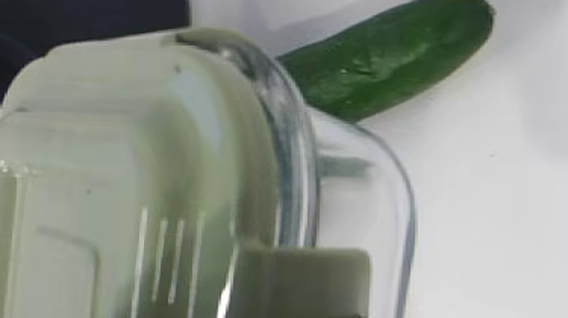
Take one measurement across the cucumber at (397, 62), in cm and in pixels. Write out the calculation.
True span ≈ 3.8 cm
Edges: (377, 14), (412, 96)
Span in pixels = √((412 - 377)² + (96 - 14)²) = 89 px
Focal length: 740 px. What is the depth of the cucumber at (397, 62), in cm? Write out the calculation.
Depth = focal length · true span / span in pixels = 740 · 3.8 / 89 = 31.6 cm
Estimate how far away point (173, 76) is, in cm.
11.4
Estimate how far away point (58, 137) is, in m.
0.14
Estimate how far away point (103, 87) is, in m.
0.13
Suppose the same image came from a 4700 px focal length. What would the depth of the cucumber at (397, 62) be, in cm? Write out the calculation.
Depth = focal length · true span / span in pixels = 4700 · 3.8 / 89 = 200.7 cm
